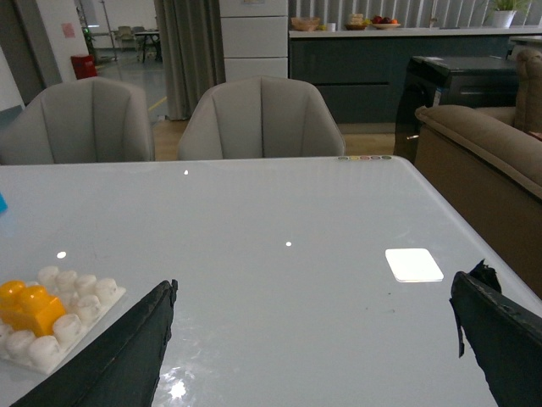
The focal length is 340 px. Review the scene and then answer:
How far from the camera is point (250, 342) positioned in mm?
392

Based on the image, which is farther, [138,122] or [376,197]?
[138,122]

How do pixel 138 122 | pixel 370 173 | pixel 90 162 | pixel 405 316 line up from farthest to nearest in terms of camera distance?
pixel 90 162 > pixel 138 122 > pixel 370 173 > pixel 405 316

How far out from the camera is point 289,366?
36.5 cm

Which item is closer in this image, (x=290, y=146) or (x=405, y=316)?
(x=405, y=316)

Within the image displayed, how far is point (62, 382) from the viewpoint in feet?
0.207

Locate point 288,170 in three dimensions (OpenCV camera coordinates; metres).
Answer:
(0.041, -0.089, 0.822)

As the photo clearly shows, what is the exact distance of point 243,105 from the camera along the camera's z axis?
1012 mm

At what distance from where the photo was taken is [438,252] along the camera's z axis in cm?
53.4

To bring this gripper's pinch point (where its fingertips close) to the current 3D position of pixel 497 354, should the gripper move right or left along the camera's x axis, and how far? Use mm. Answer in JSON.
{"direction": "right", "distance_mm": 48}

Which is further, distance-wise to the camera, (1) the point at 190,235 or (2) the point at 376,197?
(2) the point at 376,197

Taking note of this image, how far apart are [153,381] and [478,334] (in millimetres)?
86

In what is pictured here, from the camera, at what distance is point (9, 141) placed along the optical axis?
102.9cm

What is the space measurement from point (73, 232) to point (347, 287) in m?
0.490

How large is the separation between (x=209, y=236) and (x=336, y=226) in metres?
0.225

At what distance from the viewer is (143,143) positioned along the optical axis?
0.976m

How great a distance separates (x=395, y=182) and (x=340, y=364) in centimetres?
49.5

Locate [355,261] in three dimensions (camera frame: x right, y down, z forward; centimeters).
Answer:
(12.9, 8.3, 51.8)

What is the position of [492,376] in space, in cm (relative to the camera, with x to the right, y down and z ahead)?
(5.6, 4.2, 8.4)

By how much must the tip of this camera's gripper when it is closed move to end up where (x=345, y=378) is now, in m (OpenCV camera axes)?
(0.070, 0.157, 0.252)

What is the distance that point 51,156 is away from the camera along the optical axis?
109.6 cm

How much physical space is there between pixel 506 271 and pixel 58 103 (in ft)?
4.043

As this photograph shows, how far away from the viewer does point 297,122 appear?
1023 millimetres

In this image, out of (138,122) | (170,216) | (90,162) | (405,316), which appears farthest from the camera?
(90,162)

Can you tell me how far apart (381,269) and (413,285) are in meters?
0.050

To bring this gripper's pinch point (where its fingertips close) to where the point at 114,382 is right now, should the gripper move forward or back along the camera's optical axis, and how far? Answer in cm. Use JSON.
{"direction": "back", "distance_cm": 3.1}

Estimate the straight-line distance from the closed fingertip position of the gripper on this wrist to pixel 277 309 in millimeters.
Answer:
354
